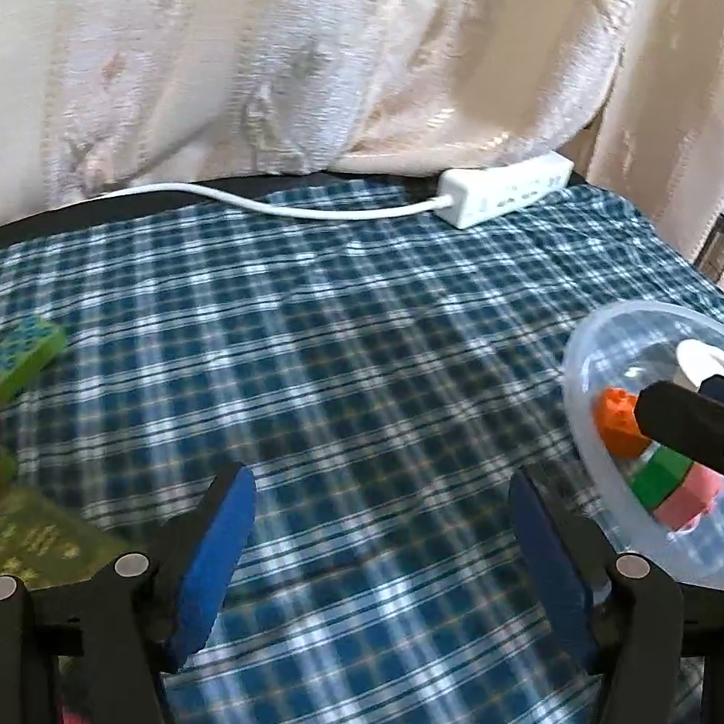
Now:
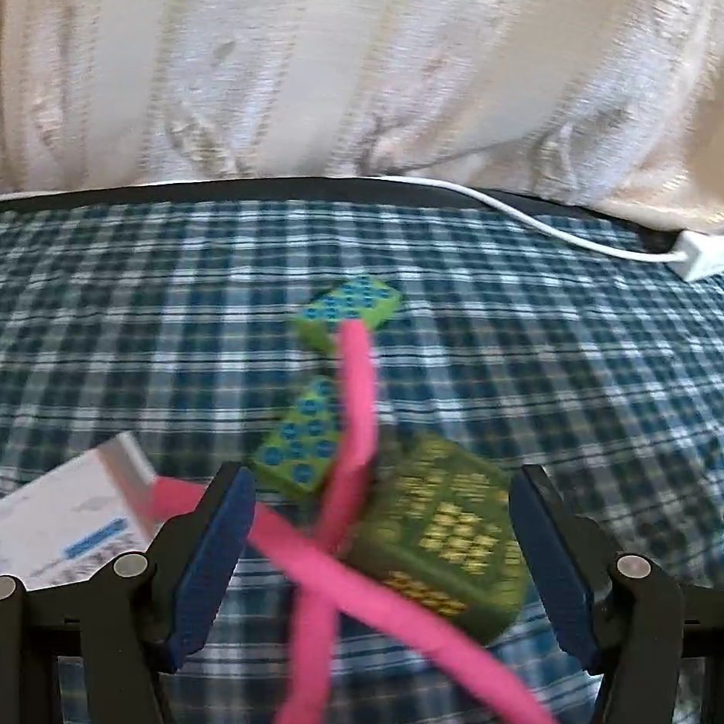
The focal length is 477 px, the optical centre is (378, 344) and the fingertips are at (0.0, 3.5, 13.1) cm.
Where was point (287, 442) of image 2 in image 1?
out of view
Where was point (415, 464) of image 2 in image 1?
out of view
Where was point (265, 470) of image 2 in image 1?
out of view
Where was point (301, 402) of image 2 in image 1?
out of view
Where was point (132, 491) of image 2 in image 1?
out of view
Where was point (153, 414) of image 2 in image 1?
out of view
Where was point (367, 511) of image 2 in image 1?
out of view
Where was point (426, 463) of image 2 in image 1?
[5, 518]
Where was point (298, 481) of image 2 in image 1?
out of view
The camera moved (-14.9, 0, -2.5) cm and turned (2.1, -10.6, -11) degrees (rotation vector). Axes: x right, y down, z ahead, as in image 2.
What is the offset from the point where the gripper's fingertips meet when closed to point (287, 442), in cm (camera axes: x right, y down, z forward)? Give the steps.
Same point in image 1: out of view, so can't triangulate
Depth ≈ 20.5 cm
Right of the camera ≈ -4.0 cm
Down from the camera ≈ 4.4 cm
From the fingertips = (right, down, depth) - fingertips = (-4.0, 4.4, 20.5) - (0.0, 3.5, 13.1) = (-4.0, 0.9, 7.4) cm
Between the fingers? no
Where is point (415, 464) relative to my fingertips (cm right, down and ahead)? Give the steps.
Same point in image 1: out of view, so can't triangulate
Depth ≈ 18.2 cm
Right of the camera ≈ 1.5 cm
Down from the camera ≈ 4.7 cm
From the fingertips = (right, down, depth) - fingertips = (1.5, 4.7, 18.2) - (0.0, 3.5, 13.1) = (1.5, 1.2, 5.1) cm
Between the fingers? no
